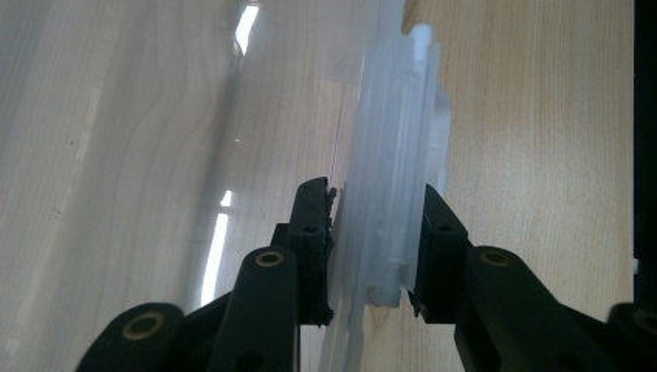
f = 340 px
Depth comparison of the surface at (31, 185) and the surface at (369, 61): the farther is the surface at (31, 185).
The nearer to the camera, of the surface at (217, 228) and the surface at (403, 64), is the surface at (403, 64).
The z-distance from the camera to the surface at (332, 50) is 17.7 centimeters.
From where the picture was taken, the surface at (296, 155) is about 16.8 centimeters away.
From the surface at (296, 155) to the surface at (217, 228) it is 5.2 centimeters.
